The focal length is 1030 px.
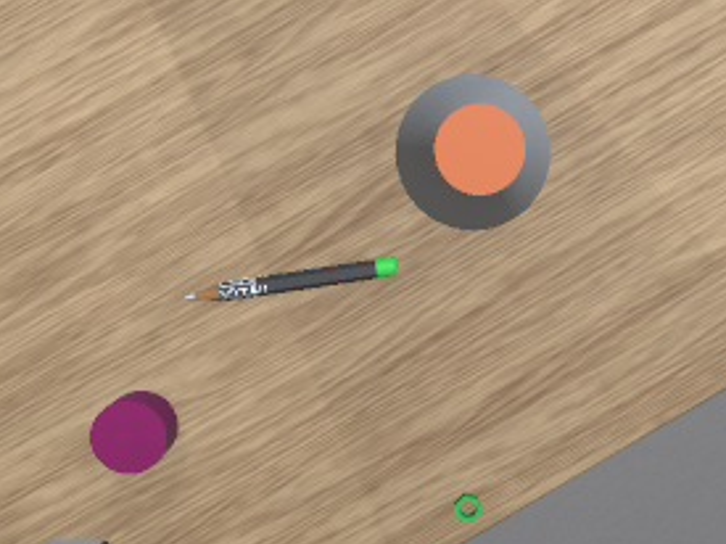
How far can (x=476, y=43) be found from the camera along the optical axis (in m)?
0.516

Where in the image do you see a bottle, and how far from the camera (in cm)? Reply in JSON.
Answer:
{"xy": [473, 151], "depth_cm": 33.8}

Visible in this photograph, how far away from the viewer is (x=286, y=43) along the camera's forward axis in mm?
523

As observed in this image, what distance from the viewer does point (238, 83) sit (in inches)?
20.71

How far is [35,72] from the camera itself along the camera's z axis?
532mm

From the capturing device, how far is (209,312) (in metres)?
0.538

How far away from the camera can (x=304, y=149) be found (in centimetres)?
52.7

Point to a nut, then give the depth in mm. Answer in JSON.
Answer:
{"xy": [468, 516], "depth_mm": 535}

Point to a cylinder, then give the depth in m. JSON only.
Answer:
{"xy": [133, 431], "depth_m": 0.522}

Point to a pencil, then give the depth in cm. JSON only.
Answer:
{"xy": [299, 281], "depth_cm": 52.4}
